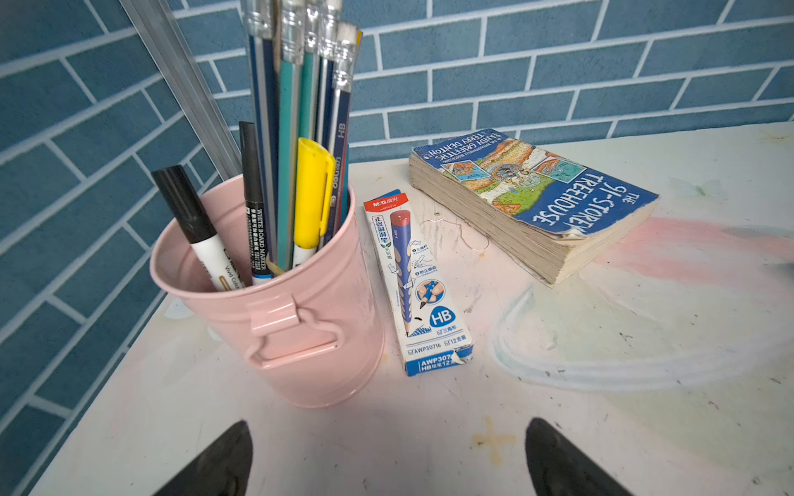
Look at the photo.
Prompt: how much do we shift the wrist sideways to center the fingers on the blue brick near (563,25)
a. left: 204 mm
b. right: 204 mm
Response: b. right: 204 mm

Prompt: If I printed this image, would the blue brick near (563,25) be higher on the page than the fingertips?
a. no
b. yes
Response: b. yes

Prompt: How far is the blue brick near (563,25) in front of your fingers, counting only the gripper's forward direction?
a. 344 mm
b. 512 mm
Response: a. 344 mm

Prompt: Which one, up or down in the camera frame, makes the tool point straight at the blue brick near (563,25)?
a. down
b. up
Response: b. up

